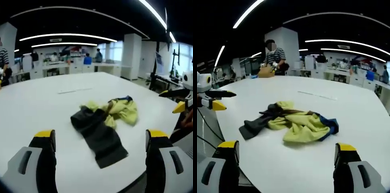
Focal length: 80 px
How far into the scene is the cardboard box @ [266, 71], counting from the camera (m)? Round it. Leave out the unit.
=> 1.4
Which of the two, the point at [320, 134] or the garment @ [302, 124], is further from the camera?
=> garment @ [302, 124]
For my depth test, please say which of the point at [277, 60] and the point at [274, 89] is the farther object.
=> point at [277, 60]
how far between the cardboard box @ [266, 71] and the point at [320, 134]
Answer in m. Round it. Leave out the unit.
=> 1.4
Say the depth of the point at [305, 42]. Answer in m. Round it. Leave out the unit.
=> 4.6
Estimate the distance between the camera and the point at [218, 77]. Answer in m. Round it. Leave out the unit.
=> 3.6
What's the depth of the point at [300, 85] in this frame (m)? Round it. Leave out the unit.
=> 0.8
